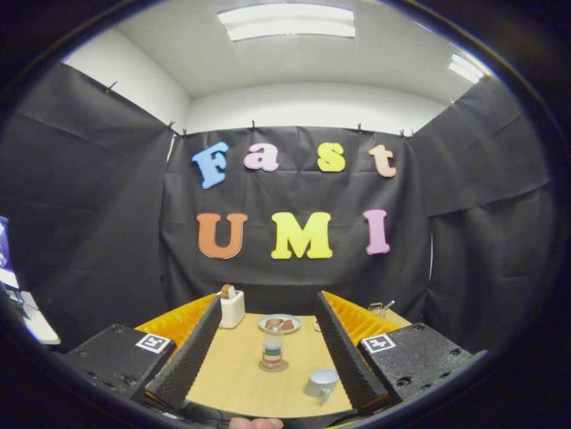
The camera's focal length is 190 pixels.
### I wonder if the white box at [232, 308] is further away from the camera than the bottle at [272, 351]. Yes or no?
yes

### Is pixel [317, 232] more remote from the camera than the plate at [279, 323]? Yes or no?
yes

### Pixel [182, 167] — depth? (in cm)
approx. 119.8 cm

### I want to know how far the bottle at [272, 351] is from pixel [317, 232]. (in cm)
approx. 76.7 cm

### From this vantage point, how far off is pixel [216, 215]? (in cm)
approx. 109.6 cm

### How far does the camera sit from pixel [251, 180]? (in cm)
approx. 118.1 cm

